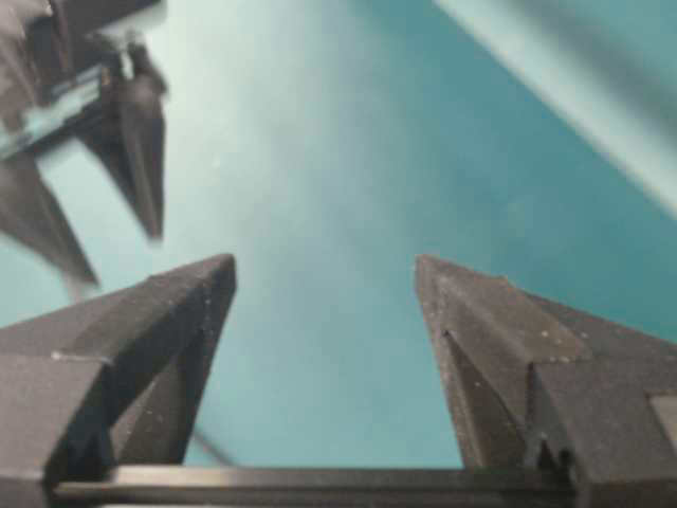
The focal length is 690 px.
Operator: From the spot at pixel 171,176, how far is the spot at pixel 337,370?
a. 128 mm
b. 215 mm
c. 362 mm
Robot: b.
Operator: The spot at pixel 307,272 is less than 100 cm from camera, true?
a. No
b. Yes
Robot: b.
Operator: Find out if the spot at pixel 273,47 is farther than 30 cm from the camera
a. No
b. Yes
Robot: b.
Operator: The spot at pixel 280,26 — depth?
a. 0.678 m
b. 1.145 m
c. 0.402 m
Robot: a.
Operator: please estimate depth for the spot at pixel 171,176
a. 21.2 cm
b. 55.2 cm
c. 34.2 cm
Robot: b.
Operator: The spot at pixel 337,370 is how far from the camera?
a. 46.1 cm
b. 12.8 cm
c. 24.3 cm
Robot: a.
